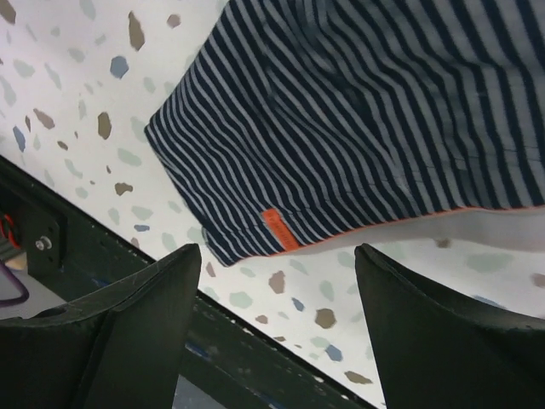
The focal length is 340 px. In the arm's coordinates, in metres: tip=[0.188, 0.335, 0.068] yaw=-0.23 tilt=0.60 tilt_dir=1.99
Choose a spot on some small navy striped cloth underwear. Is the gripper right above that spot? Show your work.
Small navy striped cloth underwear: at (320, 119)
Going straight down, the gripper lands at: (306, 214)
Offset right in the image ≈ 0.007 m
Offset up in the image ≈ 0.052 m
Image right, in the arm's axes = (cos(yaw), sin(yaw)) = (cos(-0.23), sin(-0.23)) = (0.974, -0.228)
Image up, in the arm's axes = (-sin(yaw), cos(yaw)) = (0.228, 0.974)
Move = offset right × image right + offset up × image up = 0.007 × (0.974, -0.228) + 0.052 × (0.228, 0.974) = (0.019, 0.049) m
Goal = tip + move = (0.188, 0.335) + (0.019, 0.049) = (0.207, 0.384) m
Length of the move = √(0.019² + 0.049²) = 0.053 m
Lined up (within 0.02 m)? 0.053 ≥ 0.02, so no
